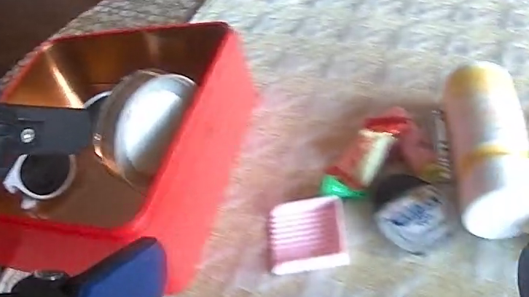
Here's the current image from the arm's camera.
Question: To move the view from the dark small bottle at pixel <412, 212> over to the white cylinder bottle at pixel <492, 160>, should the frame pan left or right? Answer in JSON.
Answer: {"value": "right"}

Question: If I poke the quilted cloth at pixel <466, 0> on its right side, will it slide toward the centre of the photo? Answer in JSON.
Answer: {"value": "yes"}

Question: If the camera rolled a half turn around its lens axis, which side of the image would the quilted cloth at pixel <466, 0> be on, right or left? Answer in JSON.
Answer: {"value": "left"}

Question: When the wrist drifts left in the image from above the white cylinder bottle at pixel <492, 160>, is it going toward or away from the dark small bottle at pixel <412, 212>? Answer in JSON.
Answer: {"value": "toward"}

